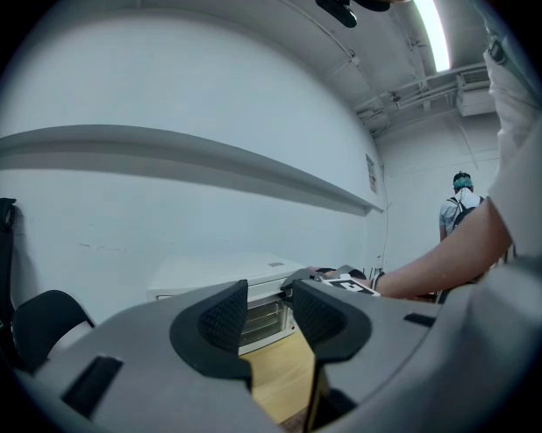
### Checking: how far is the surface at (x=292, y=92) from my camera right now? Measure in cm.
Approximately 86.0 centimetres

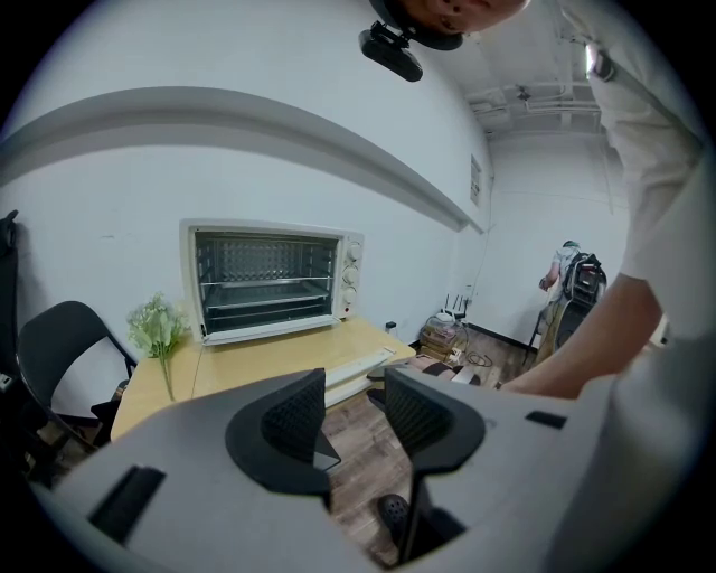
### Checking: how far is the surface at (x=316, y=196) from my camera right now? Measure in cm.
Approximately 76.7 centimetres

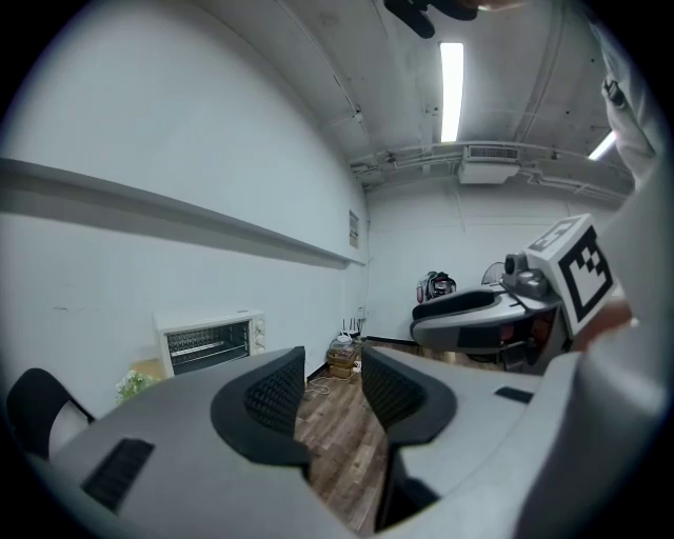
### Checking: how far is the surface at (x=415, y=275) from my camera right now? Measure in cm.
Approximately 278.6 centimetres

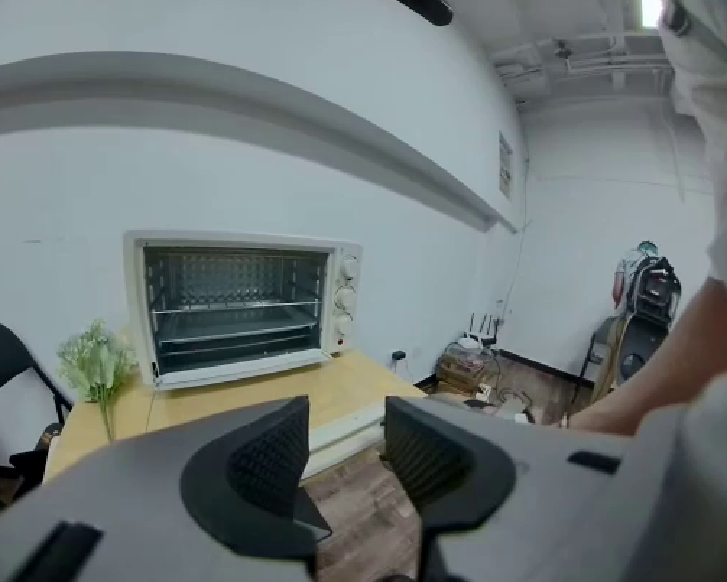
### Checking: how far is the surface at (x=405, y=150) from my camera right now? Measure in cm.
Approximately 92.9 centimetres

